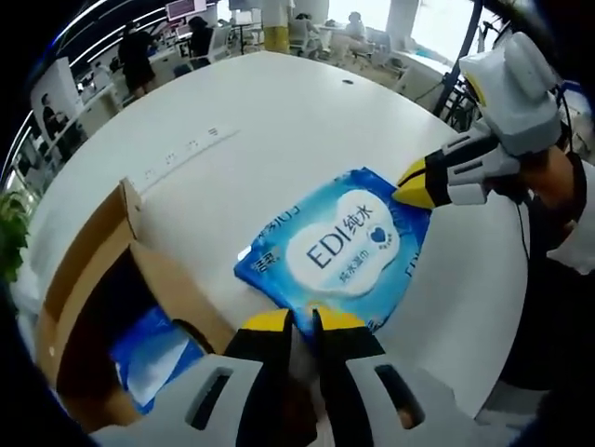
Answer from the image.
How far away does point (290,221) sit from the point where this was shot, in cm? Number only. 15.9
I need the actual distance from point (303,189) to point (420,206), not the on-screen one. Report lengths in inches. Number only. 5.1
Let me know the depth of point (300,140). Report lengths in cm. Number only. 27.1
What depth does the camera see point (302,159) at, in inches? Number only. 9.8
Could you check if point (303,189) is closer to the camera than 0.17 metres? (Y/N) N
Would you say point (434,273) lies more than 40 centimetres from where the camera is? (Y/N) N
